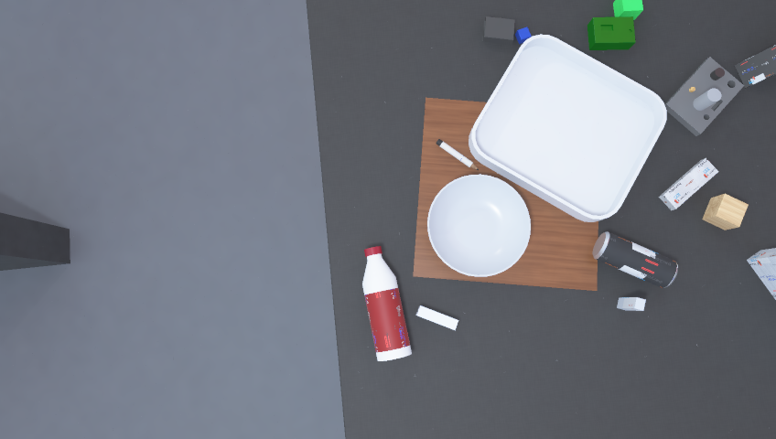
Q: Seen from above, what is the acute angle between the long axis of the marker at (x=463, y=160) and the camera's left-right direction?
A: 36°
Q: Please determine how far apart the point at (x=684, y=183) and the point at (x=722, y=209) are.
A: 7.6 centimetres
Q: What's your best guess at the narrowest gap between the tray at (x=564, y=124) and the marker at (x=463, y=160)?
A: 1.0 centimetres
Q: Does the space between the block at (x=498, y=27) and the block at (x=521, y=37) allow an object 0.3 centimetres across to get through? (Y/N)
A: Y
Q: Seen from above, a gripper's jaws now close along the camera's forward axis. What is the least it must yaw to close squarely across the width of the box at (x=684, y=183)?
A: 40°
